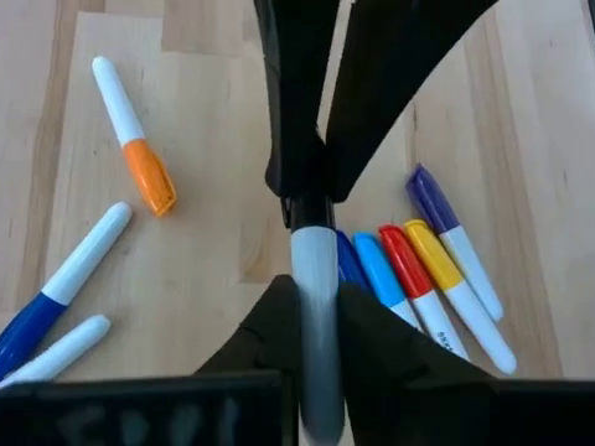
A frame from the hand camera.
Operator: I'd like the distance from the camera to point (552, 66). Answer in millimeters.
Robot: 259
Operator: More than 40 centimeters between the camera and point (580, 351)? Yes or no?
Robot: no
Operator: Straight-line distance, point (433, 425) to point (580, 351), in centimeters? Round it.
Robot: 21
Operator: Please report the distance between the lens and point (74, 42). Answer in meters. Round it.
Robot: 0.20
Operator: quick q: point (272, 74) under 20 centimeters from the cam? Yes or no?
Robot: yes
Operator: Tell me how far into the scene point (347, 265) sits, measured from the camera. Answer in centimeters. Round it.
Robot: 19
